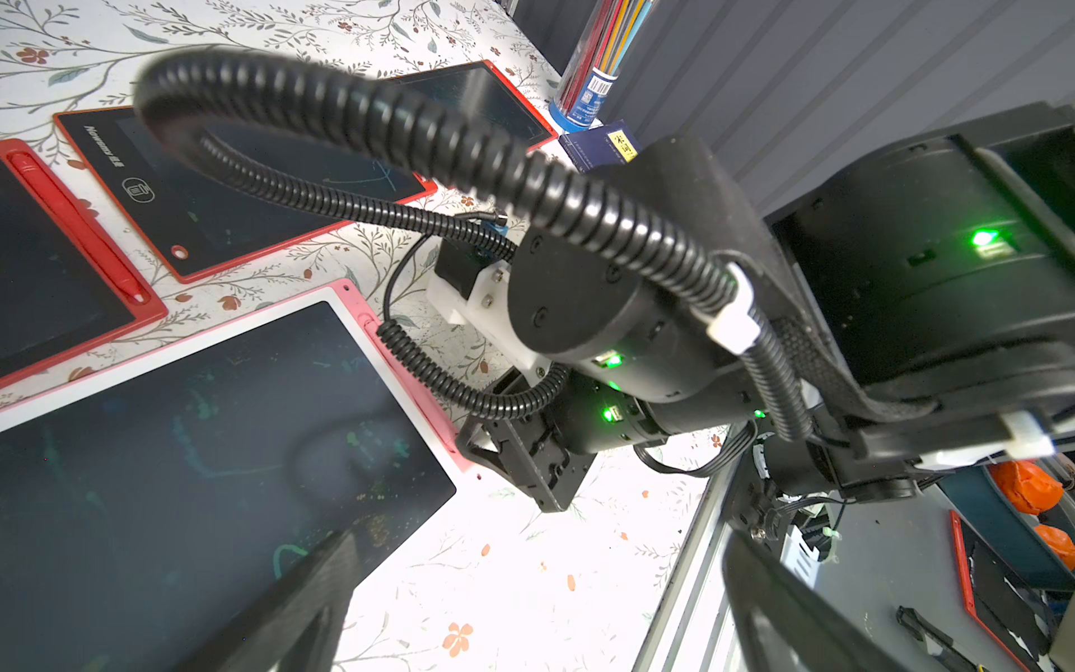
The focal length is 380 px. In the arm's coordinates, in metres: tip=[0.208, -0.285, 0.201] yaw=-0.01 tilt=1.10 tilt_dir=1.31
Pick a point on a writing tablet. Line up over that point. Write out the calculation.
Writing tablet: pixel (185, 470)
Spot straight below the gripper: (411, 576)
Gap right in the image ≈ -0.129 m
Gap up in the image ≈ 0.045 m
Image right, in the arm's axes = (cos(yaw), sin(yaw)) = (cos(-0.01), sin(-0.01)) = (1.000, -0.010)
Image up, in the arm's axes = (-sin(yaw), cos(yaw)) = (0.010, 1.000)
Move = gap right * image right + gap up * image up = -0.129 * (1.000, -0.010) + 0.045 * (0.010, 1.000) = (-0.129, 0.046) m
Goal = tip + move = (0.208, -0.285) + (-0.129, 0.046) = (0.079, -0.239) m
Length of the move = sqrt((-0.129)^2 + 0.046^2) = 0.137 m
Already lined up (within 0.02 m)? 0.137 >= 0.02, so no
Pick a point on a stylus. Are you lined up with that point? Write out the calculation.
Stylus: pixel (95, 255)
Spot straight below the gripper: (411, 576)
Gap right in the image ≈ -0.215 m
Gap up in the image ≈ 0.153 m
Image right, in the arm's axes = (cos(yaw), sin(yaw)) = (cos(-0.01), sin(-0.01)) = (1.000, -0.010)
Image up, in the arm's axes = (-sin(yaw), cos(yaw)) = (0.010, 1.000)
Move = gap right * image right + gap up * image up = -0.215 * (1.000, -0.010) + 0.153 * (0.010, 1.000) = (-0.213, 0.155) m
Goal = tip + move = (0.208, -0.285) + (-0.213, 0.155) = (-0.005, -0.130) m
Length of the move = sqrt((-0.213)^2 + 0.155^2) = 0.263 m
Lined up (within 0.02 m)? 0.263 >= 0.02, so no
